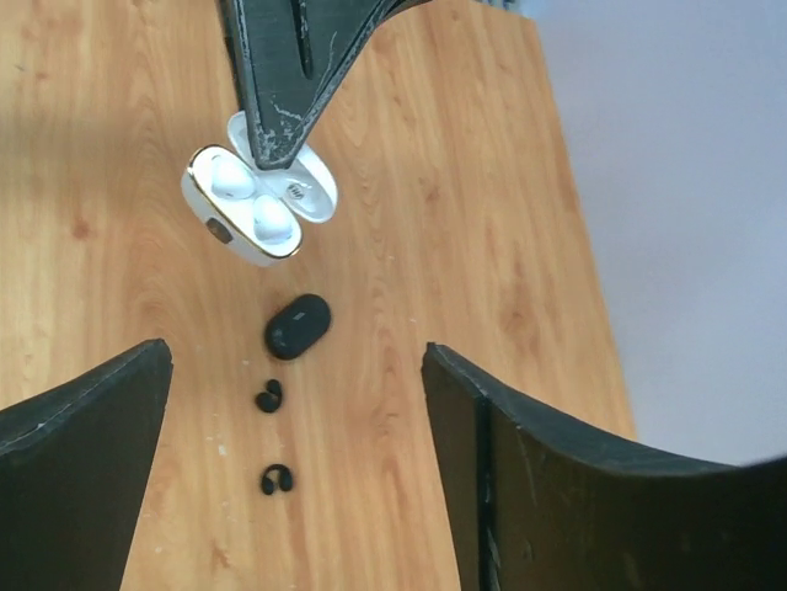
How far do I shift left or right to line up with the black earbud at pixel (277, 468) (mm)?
Something like 25 millimetres left.

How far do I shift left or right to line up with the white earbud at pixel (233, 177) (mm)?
Something like 26 millimetres left.

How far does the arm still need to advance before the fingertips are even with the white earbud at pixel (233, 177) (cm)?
That'd be 7.8 centimetres.

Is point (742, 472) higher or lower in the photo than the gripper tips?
In the photo, point (742, 472) appears lower than the gripper tips.

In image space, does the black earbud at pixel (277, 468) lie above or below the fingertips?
In the image, the black earbud at pixel (277, 468) is below the fingertips.

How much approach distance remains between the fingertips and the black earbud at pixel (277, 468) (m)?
0.077 metres or so.

